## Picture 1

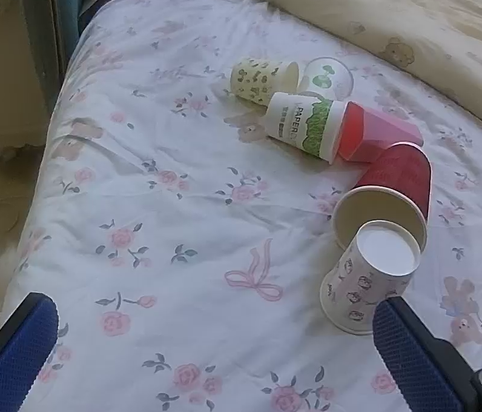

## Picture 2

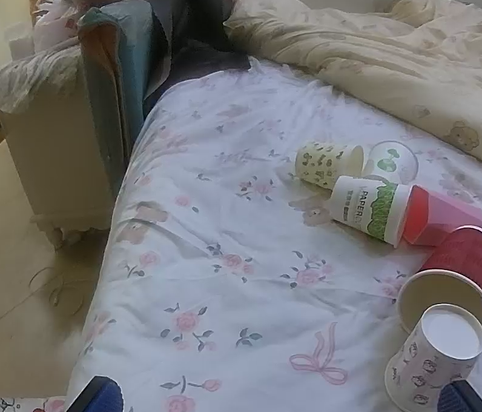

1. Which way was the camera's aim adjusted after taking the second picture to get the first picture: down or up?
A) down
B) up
A
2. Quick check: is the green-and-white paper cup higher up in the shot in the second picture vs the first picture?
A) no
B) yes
A
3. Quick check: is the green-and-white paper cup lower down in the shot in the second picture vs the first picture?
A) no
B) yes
B
